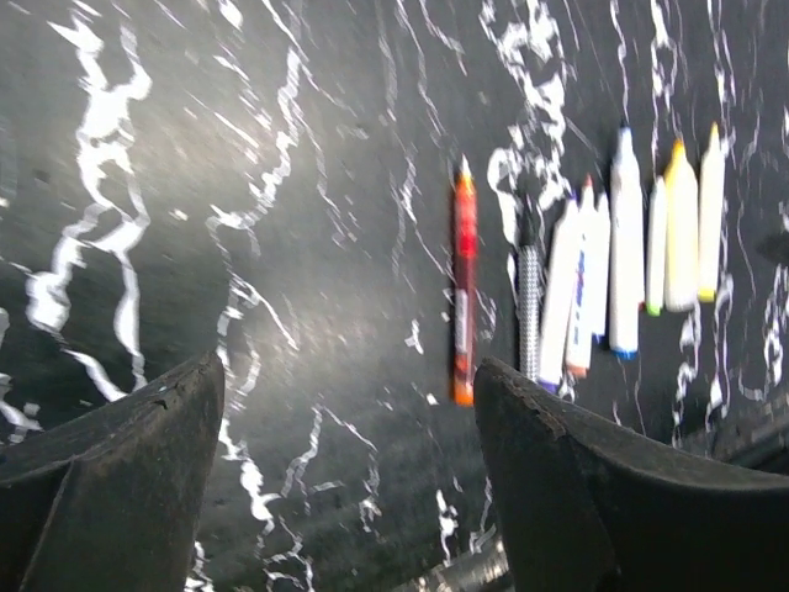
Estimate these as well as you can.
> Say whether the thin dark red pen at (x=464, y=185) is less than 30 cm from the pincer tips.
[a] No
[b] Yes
b
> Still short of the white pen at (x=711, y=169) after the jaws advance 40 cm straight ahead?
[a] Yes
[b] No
b
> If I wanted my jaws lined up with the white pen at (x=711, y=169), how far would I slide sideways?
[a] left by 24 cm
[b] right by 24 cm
b
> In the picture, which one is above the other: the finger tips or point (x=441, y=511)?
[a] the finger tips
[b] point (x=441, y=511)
a
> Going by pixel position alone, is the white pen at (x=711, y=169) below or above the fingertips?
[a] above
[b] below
a
